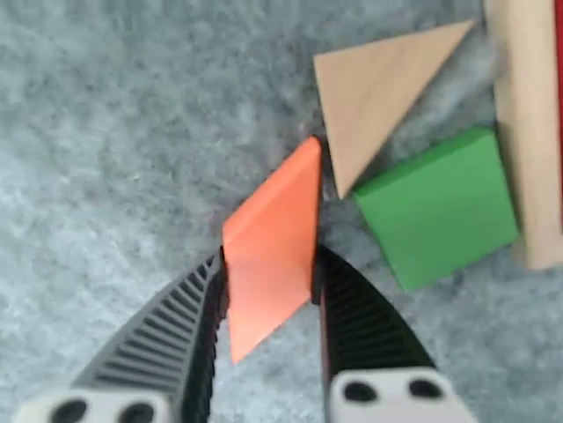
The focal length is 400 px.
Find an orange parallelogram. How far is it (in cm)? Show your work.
Pixel: (270, 251)
Endpoints: (223, 245), (314, 253)
Size in pixels = sqrt((314 - 223)**2 + (253 - 245)**2) = 91 px
Physical size ~ 2.5 cm
Distance from the camera = focal length * physical size / size in pixels = 400 * 2.5 / 91 = 11.0 cm
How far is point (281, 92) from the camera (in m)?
0.097
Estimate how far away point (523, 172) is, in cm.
10.1
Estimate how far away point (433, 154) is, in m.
0.100
